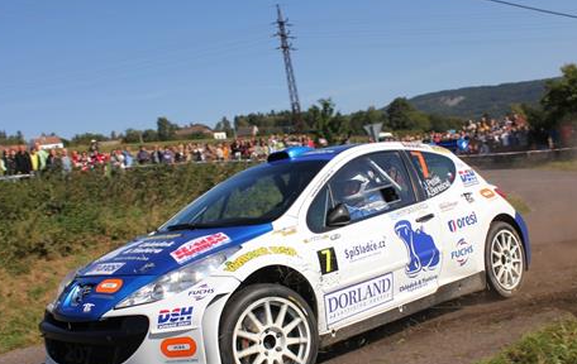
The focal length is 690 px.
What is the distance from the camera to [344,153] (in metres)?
6.08

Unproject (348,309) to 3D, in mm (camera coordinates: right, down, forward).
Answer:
(466, 985, 5330)

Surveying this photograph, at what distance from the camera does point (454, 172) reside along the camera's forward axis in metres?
6.87

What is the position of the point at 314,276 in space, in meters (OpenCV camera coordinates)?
(0.19, 0.70, 5.13)

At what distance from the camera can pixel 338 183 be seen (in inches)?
226

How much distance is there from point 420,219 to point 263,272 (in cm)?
175

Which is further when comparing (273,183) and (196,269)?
(273,183)

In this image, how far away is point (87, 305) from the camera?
469 cm

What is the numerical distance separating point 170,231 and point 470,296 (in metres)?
3.32

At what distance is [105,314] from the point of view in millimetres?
4550

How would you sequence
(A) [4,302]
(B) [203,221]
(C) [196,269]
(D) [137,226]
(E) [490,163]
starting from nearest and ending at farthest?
(C) [196,269] → (B) [203,221] → (A) [4,302] → (D) [137,226] → (E) [490,163]

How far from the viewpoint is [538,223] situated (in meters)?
12.6

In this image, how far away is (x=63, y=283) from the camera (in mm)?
5460

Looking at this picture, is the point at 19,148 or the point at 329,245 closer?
the point at 329,245

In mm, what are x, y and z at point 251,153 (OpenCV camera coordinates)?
(-1452, -1110, 27071)

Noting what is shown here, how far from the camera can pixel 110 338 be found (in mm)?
4481

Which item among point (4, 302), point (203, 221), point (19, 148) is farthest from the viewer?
point (19, 148)

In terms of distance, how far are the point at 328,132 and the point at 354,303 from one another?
4080 cm

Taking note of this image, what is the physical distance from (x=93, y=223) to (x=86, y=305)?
6.76m

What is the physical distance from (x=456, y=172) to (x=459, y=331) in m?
1.69

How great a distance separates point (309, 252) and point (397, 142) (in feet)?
6.79

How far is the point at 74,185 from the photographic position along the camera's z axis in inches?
482

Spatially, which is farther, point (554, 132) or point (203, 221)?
point (554, 132)
